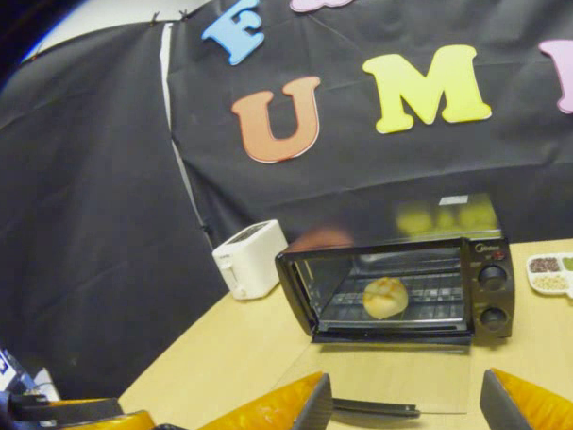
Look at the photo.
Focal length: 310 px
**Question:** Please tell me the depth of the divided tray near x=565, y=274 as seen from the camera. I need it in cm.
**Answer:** About 34.5 centimeters from the camera.

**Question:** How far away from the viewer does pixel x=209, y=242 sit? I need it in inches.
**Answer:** Estimated at 46.6 inches.

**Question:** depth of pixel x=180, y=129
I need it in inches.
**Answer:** Close to 43.1 inches.

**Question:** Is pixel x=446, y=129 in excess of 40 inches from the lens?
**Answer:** no

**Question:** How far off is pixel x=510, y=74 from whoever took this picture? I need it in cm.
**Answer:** I'd say 62.3 centimeters.

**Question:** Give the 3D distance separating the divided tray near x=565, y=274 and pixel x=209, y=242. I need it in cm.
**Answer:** The distance is about 114.9 centimeters.

